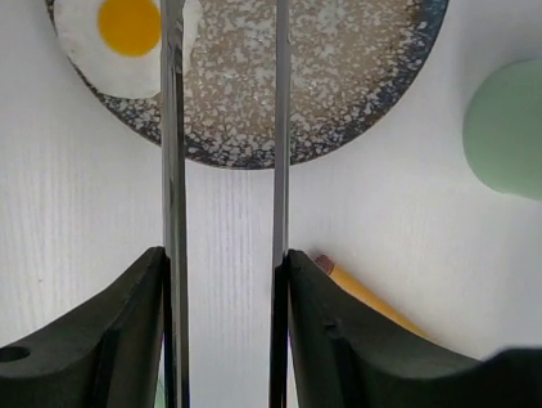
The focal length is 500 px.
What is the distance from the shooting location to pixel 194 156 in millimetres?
327

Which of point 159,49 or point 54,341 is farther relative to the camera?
point 159,49

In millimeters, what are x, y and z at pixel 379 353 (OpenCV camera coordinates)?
(16, 22, 77)

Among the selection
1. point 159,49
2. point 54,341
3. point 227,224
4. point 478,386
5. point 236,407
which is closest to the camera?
point 478,386

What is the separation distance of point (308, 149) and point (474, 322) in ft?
0.71

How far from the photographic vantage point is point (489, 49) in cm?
38.5

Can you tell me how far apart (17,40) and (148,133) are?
0.10 meters

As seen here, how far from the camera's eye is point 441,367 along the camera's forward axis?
2.68 inches

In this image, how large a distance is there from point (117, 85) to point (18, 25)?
0.07 metres

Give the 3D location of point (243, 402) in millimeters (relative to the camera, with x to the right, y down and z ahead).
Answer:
(-23, 157, 398)

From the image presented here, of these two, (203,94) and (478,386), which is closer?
(478,386)

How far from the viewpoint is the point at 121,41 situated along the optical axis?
0.30 metres

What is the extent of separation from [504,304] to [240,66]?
11.72 inches

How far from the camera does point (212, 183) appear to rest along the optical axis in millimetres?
355

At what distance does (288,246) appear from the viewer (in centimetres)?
38.0

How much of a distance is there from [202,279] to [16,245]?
0.13 metres

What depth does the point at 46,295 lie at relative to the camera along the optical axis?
0.34m

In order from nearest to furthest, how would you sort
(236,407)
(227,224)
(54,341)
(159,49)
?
(54,341)
(159,49)
(227,224)
(236,407)

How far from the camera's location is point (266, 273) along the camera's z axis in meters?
0.38

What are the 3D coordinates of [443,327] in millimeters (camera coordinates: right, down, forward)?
(143, 103, 428)

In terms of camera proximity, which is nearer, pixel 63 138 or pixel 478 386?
pixel 478 386

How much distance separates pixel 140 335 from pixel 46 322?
11.22 inches

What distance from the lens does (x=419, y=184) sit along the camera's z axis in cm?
39.5
